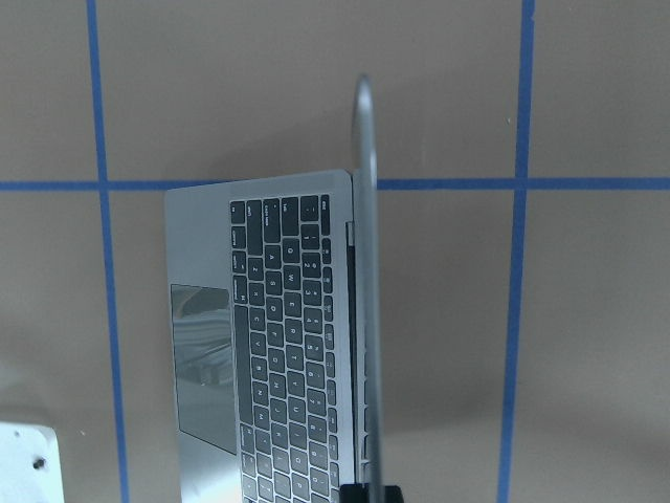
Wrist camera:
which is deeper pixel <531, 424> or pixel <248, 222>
Pixel <531, 424>.
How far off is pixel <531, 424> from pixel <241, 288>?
Around 285 millimetres.
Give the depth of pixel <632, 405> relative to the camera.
Around 414 millimetres.
